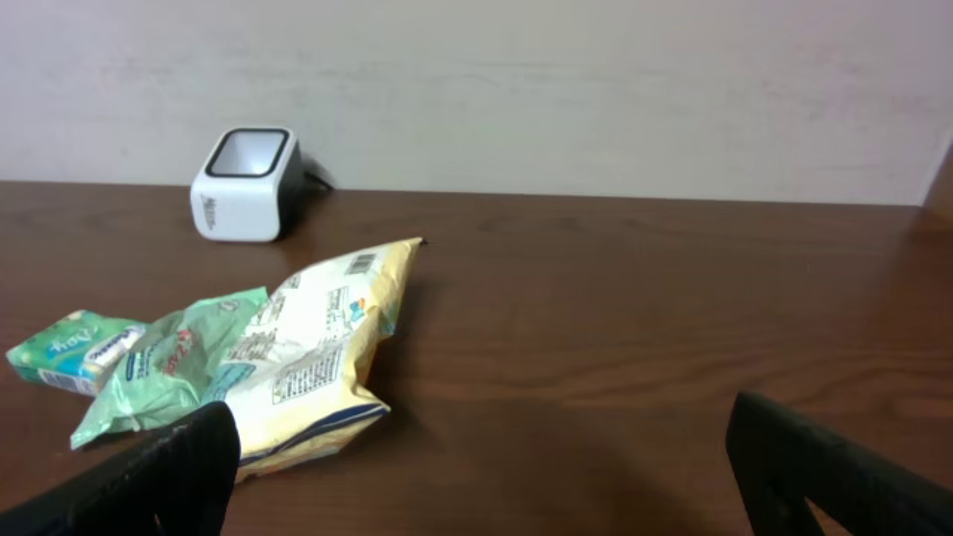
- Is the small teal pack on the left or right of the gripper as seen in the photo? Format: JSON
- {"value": "left"}
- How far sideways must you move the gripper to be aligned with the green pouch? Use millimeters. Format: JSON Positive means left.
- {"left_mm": 181}
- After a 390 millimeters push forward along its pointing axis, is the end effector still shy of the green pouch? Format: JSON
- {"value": false}
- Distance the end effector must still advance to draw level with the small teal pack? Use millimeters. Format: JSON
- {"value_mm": 186}
